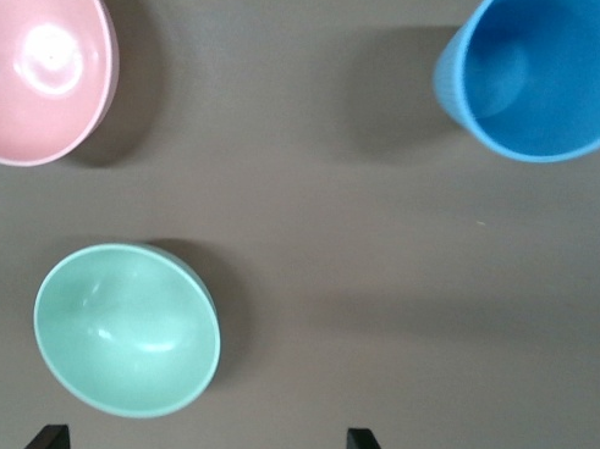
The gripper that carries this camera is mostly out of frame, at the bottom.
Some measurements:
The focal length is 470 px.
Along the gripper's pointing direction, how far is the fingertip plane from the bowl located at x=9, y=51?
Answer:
About 183 millimetres along the axis.
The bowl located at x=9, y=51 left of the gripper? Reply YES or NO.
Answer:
YES.
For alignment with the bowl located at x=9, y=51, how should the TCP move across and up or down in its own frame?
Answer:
You'd move 149 millimetres left and 188 millimetres up.
